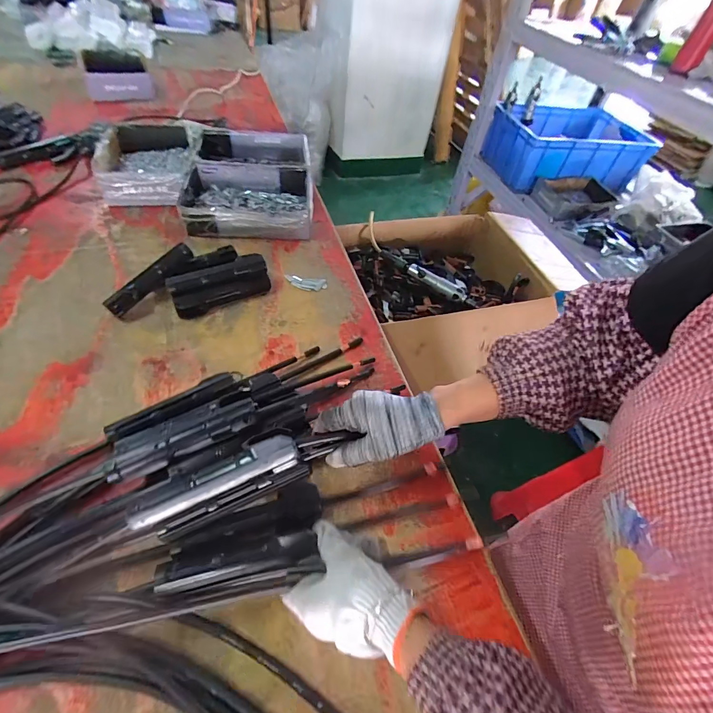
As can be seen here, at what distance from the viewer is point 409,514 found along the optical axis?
43.0 cm

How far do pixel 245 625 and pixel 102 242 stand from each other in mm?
699

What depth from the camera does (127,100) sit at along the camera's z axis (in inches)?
47.11

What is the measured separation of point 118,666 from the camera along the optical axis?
321 millimetres

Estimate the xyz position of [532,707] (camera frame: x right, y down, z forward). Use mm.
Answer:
(115, 229, 243)

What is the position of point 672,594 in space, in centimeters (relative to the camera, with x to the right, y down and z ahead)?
(15.5, 11.6, 18.2)

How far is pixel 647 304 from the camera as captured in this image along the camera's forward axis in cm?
30.5

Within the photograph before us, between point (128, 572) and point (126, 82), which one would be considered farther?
point (126, 82)

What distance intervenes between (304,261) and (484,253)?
65.9cm

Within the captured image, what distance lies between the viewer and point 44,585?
0.338 m

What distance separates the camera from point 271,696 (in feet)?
1.069

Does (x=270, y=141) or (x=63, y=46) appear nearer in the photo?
(x=270, y=141)

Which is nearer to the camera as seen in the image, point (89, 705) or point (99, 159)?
point (89, 705)

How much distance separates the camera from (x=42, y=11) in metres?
1.722

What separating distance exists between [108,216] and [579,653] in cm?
100.6

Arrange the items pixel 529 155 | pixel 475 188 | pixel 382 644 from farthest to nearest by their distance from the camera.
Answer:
pixel 475 188
pixel 529 155
pixel 382 644

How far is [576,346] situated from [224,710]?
0.439 metres

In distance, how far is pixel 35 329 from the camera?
552 mm

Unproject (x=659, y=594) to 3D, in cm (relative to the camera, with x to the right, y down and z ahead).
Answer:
(15.6, 12.2, 19.1)

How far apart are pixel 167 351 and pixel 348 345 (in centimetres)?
27.0

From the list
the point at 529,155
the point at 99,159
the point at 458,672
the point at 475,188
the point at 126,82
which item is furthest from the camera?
the point at 475,188

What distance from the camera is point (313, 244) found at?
76.3 centimetres

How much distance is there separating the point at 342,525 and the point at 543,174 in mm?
1505
